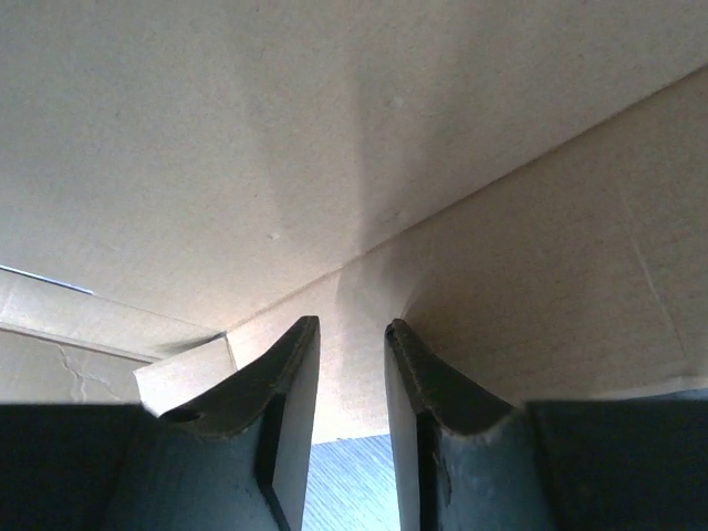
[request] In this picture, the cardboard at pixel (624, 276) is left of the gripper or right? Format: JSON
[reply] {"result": "right"}
